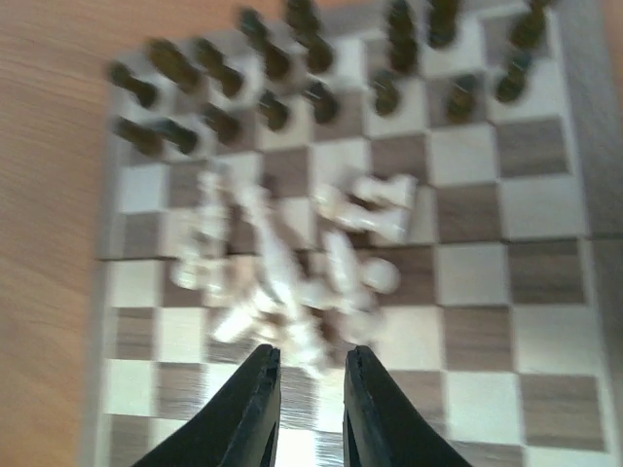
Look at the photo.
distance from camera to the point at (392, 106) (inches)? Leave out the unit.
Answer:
7.6
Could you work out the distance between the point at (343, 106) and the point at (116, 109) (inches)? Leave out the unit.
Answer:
6.1
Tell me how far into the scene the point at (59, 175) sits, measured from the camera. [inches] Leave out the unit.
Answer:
11.3
